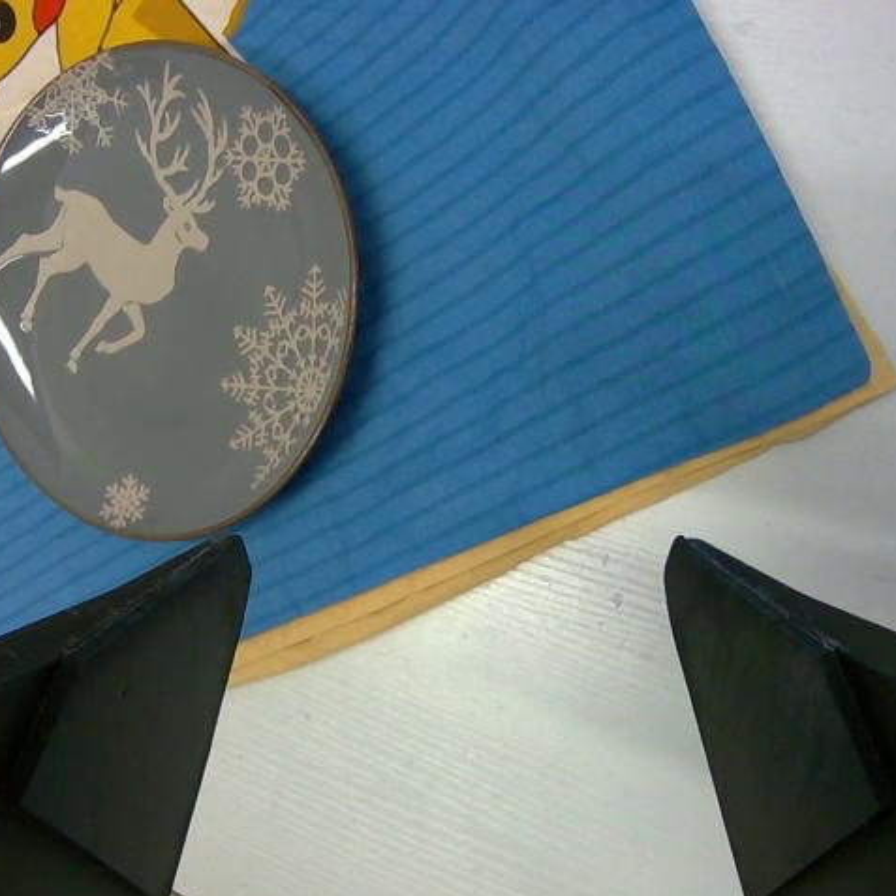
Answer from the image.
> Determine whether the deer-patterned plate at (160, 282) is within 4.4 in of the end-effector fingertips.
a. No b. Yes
a
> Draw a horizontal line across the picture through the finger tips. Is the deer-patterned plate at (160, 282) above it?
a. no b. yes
b
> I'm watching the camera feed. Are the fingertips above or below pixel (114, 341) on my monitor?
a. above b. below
b
